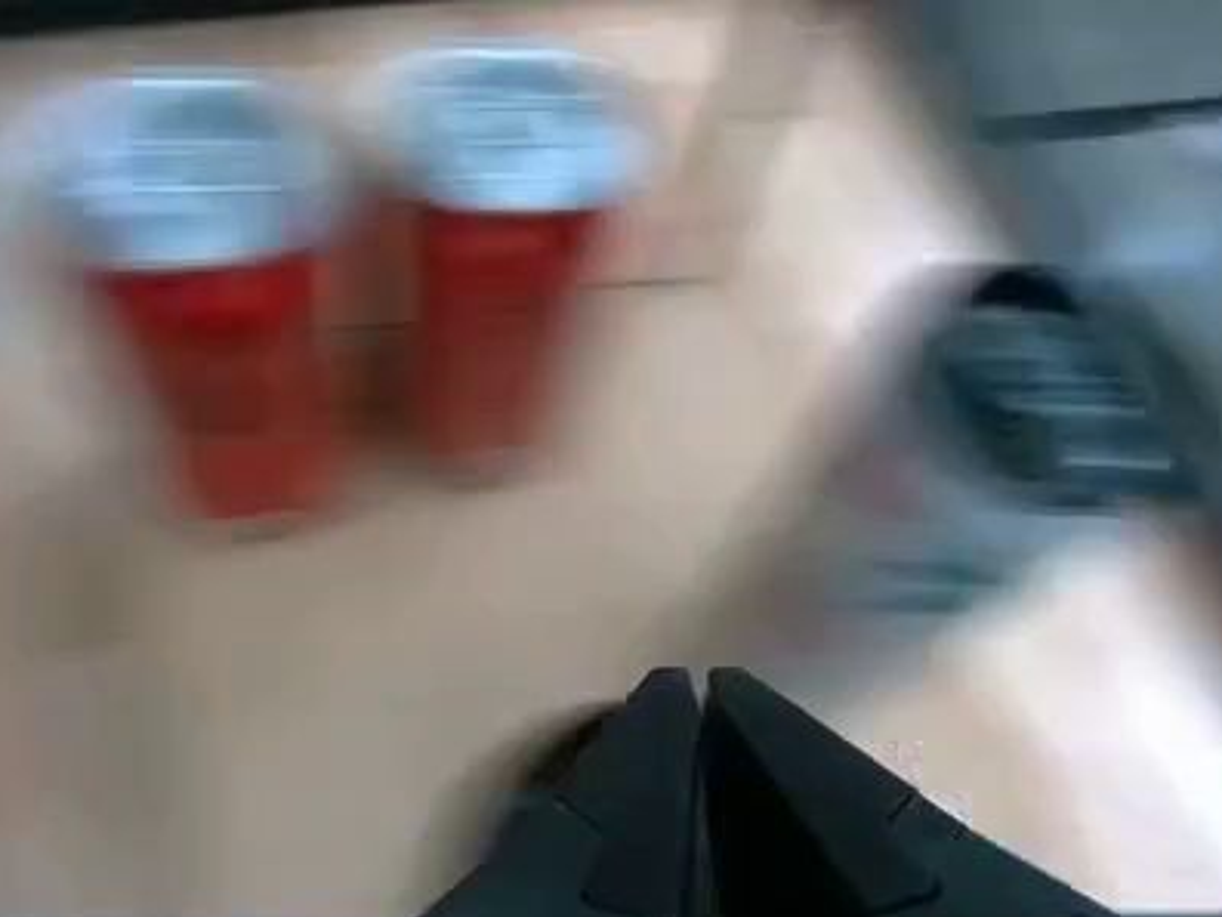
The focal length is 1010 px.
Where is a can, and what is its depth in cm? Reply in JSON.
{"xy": [199, 183], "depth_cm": 20.1}
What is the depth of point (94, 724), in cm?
31.1
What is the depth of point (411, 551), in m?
0.31
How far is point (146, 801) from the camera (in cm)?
30.4
